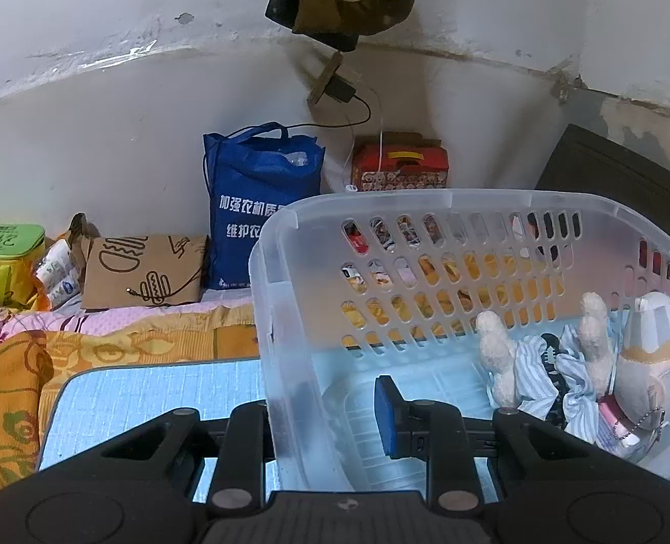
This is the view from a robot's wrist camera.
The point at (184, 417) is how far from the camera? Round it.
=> 9 centimetres.
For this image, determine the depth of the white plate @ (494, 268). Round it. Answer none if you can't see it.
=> none
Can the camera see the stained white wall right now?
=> Yes.
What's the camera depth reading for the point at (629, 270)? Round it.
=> 23 centimetres.
